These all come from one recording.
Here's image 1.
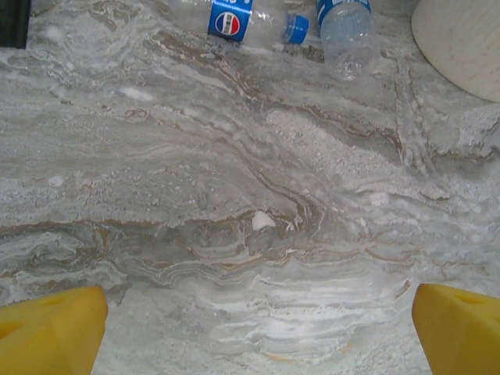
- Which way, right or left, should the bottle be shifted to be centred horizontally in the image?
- Left.
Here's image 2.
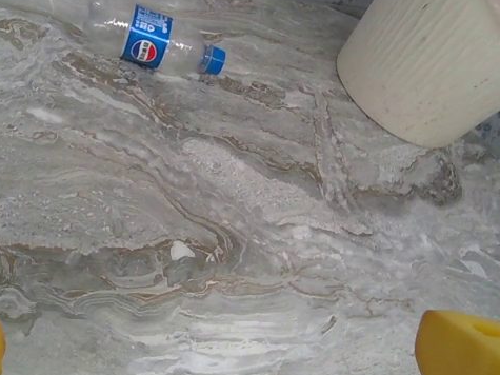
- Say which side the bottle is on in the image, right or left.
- Left.
